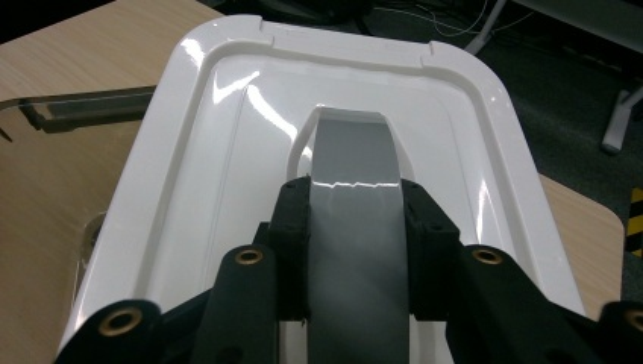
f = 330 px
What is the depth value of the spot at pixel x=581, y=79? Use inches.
Roughly 68.9 in.

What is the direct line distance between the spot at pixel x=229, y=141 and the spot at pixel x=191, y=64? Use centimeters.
Roughly 4.2 cm.

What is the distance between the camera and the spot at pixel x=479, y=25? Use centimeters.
Roughly 191.3 cm.

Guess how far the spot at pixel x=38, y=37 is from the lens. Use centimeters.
Roughly 46.7 cm.

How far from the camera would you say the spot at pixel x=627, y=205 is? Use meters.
Roughly 1.270 m.

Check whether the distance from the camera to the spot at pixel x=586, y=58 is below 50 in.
No.

